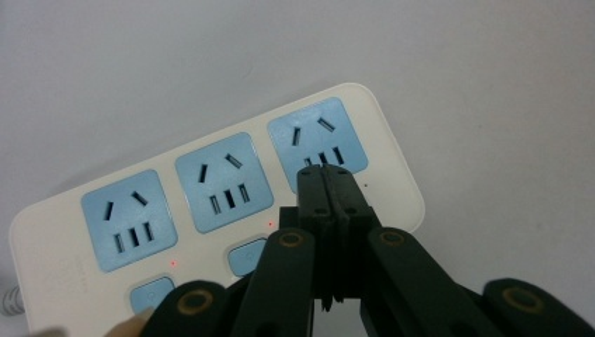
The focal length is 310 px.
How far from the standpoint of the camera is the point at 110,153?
0.531ft

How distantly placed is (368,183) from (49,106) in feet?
0.578

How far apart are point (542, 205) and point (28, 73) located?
28.5cm

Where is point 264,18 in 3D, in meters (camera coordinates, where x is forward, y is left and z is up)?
(0.174, 0.019, 0.086)

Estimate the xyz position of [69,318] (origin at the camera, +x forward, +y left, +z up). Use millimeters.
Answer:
(121, 91, -60)

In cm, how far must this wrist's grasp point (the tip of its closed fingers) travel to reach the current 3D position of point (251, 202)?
3.2

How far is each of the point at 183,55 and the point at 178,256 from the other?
0.112 meters

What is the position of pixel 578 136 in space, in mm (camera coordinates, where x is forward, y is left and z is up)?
(159, -148, 17)

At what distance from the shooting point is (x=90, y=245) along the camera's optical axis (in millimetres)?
125

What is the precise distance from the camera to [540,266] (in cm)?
14.8

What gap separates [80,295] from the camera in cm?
12.2

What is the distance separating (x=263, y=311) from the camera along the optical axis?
5.1 cm

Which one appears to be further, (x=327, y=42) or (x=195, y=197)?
(x=327, y=42)

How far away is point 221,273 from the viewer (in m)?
0.122

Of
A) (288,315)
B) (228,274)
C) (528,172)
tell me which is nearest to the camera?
(288,315)

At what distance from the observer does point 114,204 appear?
127mm

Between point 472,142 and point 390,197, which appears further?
point 472,142

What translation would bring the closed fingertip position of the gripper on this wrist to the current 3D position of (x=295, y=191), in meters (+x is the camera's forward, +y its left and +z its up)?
(0.013, 0.011, -0.002)

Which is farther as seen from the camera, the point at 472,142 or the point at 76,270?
the point at 472,142

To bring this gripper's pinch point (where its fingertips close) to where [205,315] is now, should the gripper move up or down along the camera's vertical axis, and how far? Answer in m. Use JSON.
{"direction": "down", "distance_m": 0.018}

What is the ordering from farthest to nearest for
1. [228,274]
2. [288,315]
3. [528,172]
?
1. [528,172]
2. [228,274]
3. [288,315]

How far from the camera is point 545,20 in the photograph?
0.171 m

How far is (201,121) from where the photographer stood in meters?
0.164

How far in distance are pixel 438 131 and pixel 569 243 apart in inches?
3.27

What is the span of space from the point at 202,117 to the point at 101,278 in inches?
3.48

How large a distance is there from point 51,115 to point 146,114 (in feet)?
0.175

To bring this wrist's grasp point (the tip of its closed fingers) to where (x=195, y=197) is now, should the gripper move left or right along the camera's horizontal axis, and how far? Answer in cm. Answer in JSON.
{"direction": "left", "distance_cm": 5.2}
